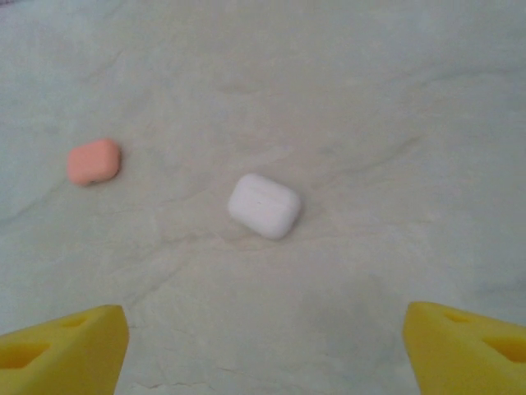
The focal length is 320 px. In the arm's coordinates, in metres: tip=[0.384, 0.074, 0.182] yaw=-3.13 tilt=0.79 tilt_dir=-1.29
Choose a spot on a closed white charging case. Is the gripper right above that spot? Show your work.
Closed white charging case: pixel (264, 206)
Going straight down, the gripper lands at: (322, 304)
Error right in the picture ≈ -0.040 m
Error up in the picture ≈ 0.076 m
Picture right, in the arm's axes = (cos(yaw), sin(yaw)) = (cos(-3.13), sin(-3.13)) = (-1.000, -0.012)
Picture up, in the arm's axes = (-sin(yaw), cos(yaw)) = (0.012, -1.000)
Move = error right × picture right + error up × picture up = -0.040 × (-1.000, -0.012) + 0.076 × (0.012, -1.000) = (0.041, -0.076) m
Target = tip + move = (0.384, 0.074) + (0.041, -0.076) = (0.425, -0.002) m
Distance to move = √(0.041² + (-0.076)²) = 0.086 m
Lined up (within 0.02 m)? 0.086 ≥ 0.02, so no
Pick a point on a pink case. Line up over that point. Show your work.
Pink case: pixel (94, 161)
Going straight down, the gripper lands at: (322, 304)
Error right in the picture ≈ -0.222 m
Error up in the picture ≈ 0.141 m
Picture right, in the arm's axes = (cos(yaw), sin(yaw)) = (cos(-3.13), sin(-3.13)) = (-1.000, -0.012)
Picture up, in the arm's axes = (-sin(yaw), cos(yaw)) = (0.012, -1.000)
Move = error right × picture right + error up × picture up = -0.222 × (-1.000, -0.012) + 0.141 × (0.012, -1.000) = (0.224, -0.138) m
Target = tip + move = (0.384, 0.074) + (0.224, -0.138) = (0.608, -0.064) m
Distance to move = √(0.224² + (-0.138)²) = 0.263 m
Lined up to begin with (within 0.02 m)? 0.263 ≥ 0.02, so no
